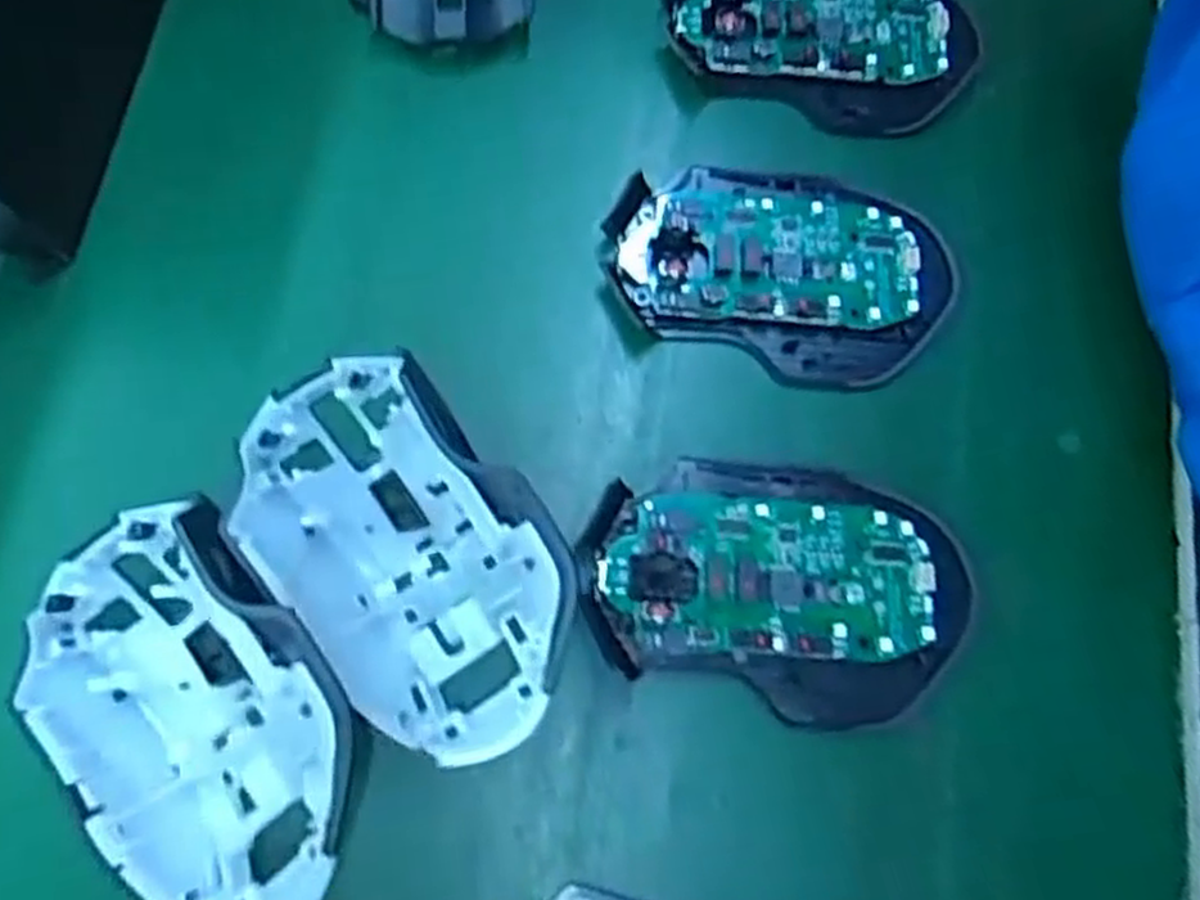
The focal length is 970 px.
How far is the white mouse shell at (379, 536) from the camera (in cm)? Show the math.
Edge pixels: (273, 394), (527, 739)
Actual size ≈ 12.2 cm
Size in the image = √((527 - 273)² + (739 - 394)²) = 428 px
Distance = focal length × actual size / size in the image = 970 × 12.2 / 428 = 27.6 cm
